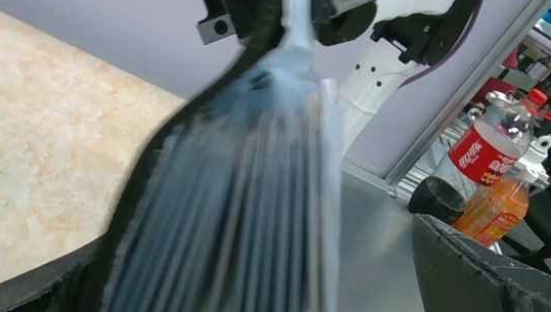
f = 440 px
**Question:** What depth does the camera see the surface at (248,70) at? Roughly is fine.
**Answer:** 7 centimetres.

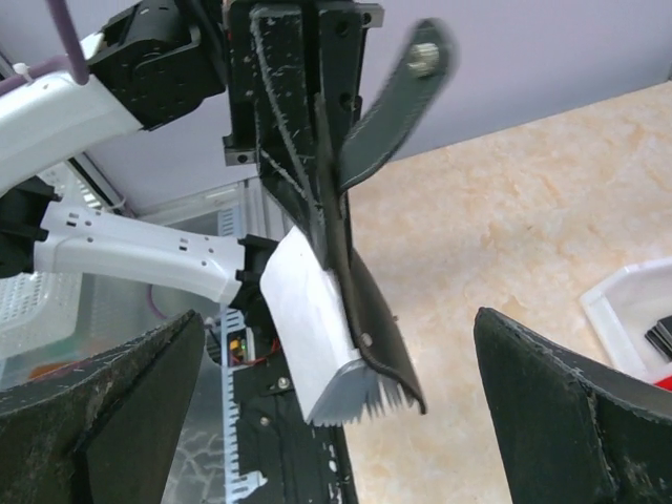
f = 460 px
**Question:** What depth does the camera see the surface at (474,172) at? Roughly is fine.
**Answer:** 72 centimetres.

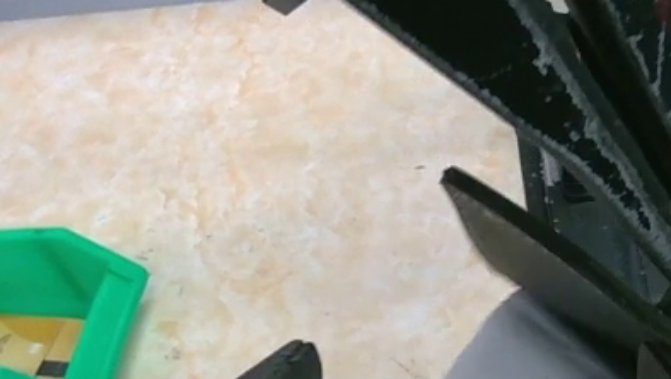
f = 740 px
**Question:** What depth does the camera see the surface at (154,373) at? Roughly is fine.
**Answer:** 55 centimetres.

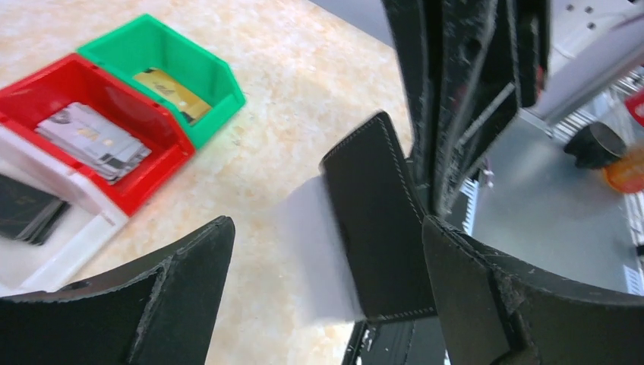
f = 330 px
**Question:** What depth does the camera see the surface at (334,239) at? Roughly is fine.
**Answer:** 20 centimetres.

